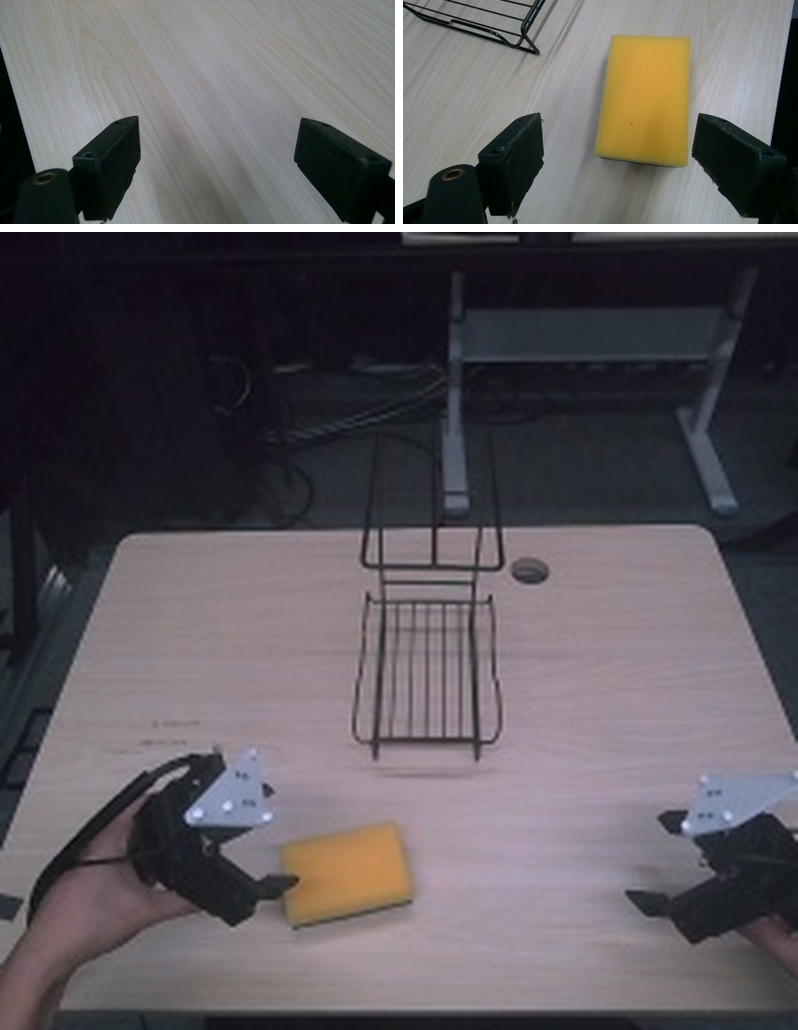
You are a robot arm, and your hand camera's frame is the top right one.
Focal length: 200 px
(1) How much jaw opening does the sponge near (645,98) require in cm?
Solution: 6.8
(2) Longest visible extent of the sponge near (645,98) in cm?
Solution: 10.8
(3) the depth at the sponge near (645,98) in cm?
Solution: 16.3
